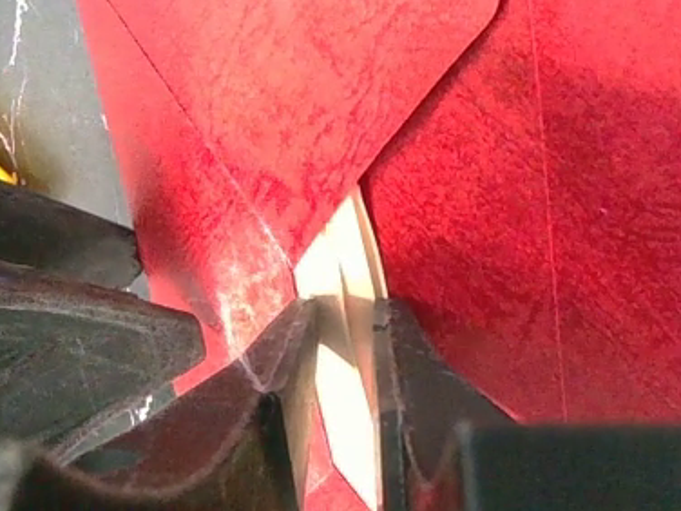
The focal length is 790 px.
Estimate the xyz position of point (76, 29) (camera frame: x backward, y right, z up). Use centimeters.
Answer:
(-17.7, -5.9, 5.1)

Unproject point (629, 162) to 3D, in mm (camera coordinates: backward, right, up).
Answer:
(-106, 40, 13)

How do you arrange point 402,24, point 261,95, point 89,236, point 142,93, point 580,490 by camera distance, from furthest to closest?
point 89,236, point 142,93, point 261,95, point 402,24, point 580,490

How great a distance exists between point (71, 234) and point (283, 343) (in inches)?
3.46

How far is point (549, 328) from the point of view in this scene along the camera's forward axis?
12.7 centimetres

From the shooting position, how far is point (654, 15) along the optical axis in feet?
0.314

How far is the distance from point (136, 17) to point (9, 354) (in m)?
0.070

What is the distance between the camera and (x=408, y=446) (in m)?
0.079

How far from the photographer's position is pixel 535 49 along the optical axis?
0.352ft

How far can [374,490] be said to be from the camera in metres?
0.168

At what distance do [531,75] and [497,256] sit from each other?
3.1 cm

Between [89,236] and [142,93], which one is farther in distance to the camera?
[89,236]

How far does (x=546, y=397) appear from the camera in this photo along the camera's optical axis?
13.3cm

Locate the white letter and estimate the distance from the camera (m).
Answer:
[343,303], 0.150 m

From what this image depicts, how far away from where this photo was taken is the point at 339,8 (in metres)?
0.125

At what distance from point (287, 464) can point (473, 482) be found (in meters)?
0.074

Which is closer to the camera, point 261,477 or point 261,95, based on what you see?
point 261,477

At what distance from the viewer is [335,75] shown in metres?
0.130
